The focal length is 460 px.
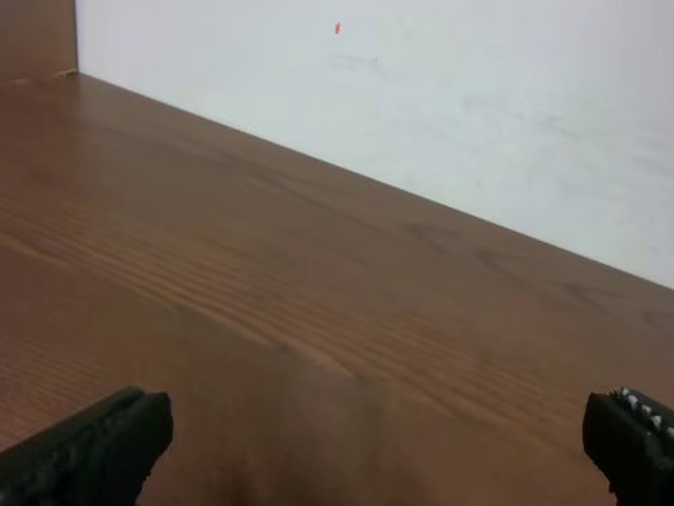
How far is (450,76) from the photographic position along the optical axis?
1.759 ft

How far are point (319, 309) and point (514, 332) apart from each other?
183mm

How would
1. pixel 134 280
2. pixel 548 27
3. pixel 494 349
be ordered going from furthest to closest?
pixel 548 27, pixel 494 349, pixel 134 280

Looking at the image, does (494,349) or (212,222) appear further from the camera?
(212,222)

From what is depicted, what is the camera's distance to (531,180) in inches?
22.22

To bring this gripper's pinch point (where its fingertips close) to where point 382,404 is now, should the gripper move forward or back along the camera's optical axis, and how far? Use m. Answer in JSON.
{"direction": "forward", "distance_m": 0.212}

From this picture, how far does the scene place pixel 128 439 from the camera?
9.0cm

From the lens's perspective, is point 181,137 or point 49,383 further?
point 181,137

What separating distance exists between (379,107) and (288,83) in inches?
4.85

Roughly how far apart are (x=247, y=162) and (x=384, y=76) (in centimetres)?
19.8

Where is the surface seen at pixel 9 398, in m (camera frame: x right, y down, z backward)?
(-0.173, 0.077, -0.257)

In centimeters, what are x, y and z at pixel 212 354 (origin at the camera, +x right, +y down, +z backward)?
(-8.1, 6.7, -31.1)

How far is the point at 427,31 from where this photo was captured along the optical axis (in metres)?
0.522

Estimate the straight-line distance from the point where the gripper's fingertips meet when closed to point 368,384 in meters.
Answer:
0.232

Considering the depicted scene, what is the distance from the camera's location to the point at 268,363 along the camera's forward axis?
0.315 metres

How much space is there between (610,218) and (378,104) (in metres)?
0.333

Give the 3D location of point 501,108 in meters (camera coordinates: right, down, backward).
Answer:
(0.200, -0.175, -0.535)

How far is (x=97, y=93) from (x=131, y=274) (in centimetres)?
38.6

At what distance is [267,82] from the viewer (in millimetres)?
605

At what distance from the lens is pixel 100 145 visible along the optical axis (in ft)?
1.683

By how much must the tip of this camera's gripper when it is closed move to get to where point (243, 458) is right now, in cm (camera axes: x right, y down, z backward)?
(-5.9, 7.9, -16.1)

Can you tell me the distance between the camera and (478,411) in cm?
32.0

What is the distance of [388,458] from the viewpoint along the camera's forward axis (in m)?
0.274

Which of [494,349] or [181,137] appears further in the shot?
[181,137]

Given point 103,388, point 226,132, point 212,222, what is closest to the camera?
point 103,388

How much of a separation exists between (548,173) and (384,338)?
0.343 metres

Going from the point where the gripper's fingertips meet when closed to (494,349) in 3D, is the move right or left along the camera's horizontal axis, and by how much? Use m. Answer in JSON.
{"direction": "right", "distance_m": 0.128}
